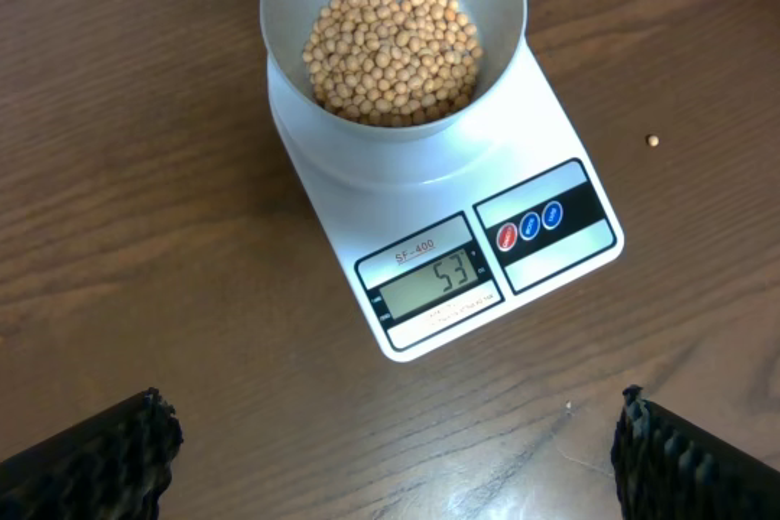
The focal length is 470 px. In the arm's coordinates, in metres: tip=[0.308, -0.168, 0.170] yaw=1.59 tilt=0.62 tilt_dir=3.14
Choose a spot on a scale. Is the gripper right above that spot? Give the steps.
Scale: at (353, 217)
Going straight down, the gripper lands at: (393, 369)
Offset right in the picture ≈ -0.022 m
Offset up in the picture ≈ 0.082 m
Picture right, in the arm's axes = (cos(yaw), sin(yaw)) = (cos(1.59), sin(1.59)) = (-0.019, 1.000)
Picture up, in the arm's axes = (-sin(yaw), cos(yaw)) = (-1.000, -0.019)
Move = offset right × picture right + offset up × picture up = -0.022 × (-0.019, 1.000) + 0.082 × (-1.000, -0.019) = (-0.082, -0.024) m
Goal = tip + move = (0.308, -0.168) + (-0.082, -0.024) = (0.226, -0.192) m
Distance to move = √((-0.082)² + (-0.024)²) = 0.085 m
Lined up (within 0.02 m)? 0.085 ≥ 0.02, so no
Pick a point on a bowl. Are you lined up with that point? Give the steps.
Bowl: at (503, 35)
Going straight down, the gripper lands at: (393, 369)
Offset right in the picture ≈ 0.052 m
Offset up in the picture ≈ 0.163 m
Picture right, in the arm's axes = (cos(yaw), sin(yaw)) = (cos(1.59), sin(1.59)) = (-0.019, 1.000)
Picture up, in the arm's axes = (-sin(yaw), cos(yaw)) = (-1.000, -0.019)
Move = offset right × picture right + offset up × picture up = 0.052 × (-0.019, 1.000) + 0.163 × (-1.000, -0.019) = (-0.164, 0.049) m
Goal = tip + move = (0.308, -0.168) + (-0.164, 0.049) = (0.144, -0.119) m
Distance to move = √((-0.164)² + 0.049²) = 0.171 m
Lined up (within 0.02 m)? 0.171 ≥ 0.02, so no
